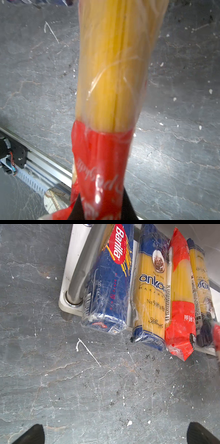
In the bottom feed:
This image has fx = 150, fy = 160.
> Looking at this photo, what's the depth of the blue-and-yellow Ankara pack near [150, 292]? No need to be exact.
about 28 centimeters
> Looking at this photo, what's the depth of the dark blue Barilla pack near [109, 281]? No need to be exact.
about 22 centimeters
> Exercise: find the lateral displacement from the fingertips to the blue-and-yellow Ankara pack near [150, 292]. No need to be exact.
right by 7 centimeters
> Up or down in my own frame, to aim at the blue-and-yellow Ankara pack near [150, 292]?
up
